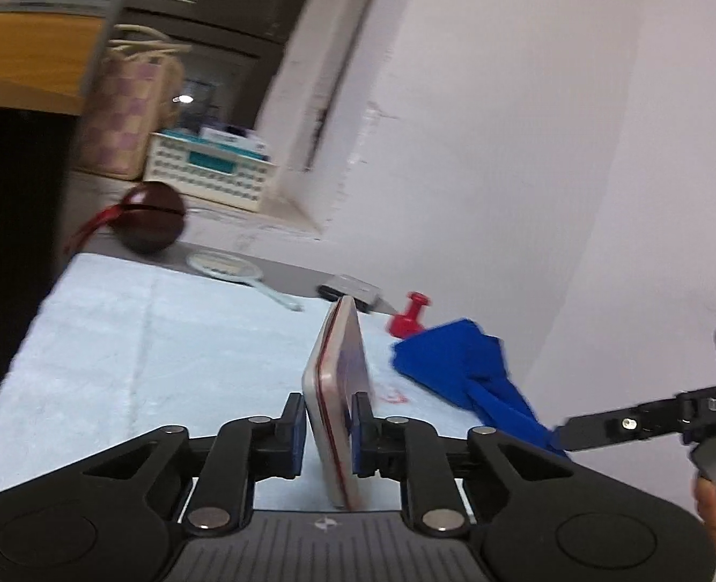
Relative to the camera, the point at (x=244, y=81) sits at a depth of 126 centimeters.
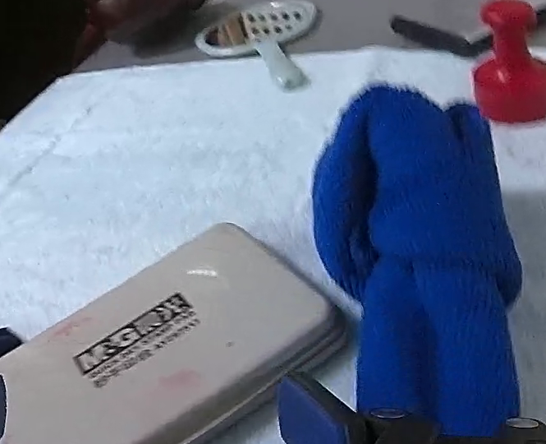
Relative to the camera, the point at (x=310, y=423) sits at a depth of 11 centimeters.
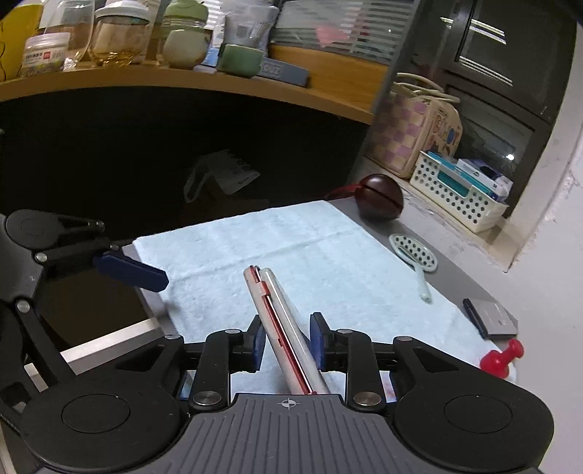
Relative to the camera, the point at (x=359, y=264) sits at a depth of 33 centimeters.
